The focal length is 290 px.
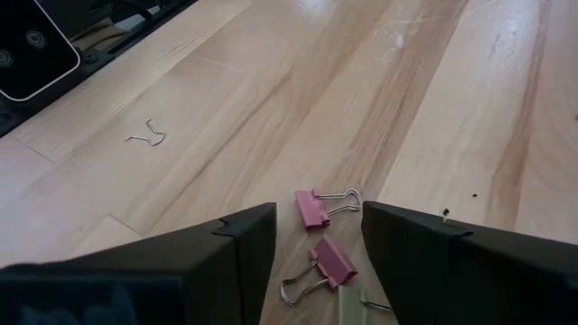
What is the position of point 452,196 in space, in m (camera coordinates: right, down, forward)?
(0.063, 0.013, 0.112)

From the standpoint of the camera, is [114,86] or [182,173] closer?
[182,173]

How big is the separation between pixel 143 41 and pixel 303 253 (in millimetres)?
180

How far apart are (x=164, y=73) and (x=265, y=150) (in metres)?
0.089

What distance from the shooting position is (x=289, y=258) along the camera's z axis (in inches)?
4.11

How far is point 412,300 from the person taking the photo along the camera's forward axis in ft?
0.246

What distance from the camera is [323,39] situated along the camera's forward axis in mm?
178

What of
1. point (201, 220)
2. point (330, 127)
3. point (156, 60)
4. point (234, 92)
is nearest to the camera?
point (201, 220)

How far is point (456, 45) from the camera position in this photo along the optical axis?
0.535ft

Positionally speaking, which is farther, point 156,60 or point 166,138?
point 156,60

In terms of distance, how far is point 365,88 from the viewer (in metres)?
0.150

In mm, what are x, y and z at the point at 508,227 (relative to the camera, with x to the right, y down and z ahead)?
(77, 23, 103)

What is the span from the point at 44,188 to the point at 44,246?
31 millimetres

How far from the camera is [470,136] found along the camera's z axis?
127 mm

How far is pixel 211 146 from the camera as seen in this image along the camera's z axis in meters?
0.137

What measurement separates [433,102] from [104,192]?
15.7 cm

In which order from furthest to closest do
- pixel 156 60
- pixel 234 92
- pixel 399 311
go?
pixel 156 60 > pixel 234 92 > pixel 399 311

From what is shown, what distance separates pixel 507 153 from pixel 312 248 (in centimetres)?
9.1

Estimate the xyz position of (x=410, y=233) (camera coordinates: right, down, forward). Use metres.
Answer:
(0.031, 0.018, 0.076)

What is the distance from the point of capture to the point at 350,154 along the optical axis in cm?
12.8

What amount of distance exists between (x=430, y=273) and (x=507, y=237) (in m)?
0.018

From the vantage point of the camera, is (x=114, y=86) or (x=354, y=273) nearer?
(x=354, y=273)

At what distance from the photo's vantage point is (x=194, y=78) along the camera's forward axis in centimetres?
16.8
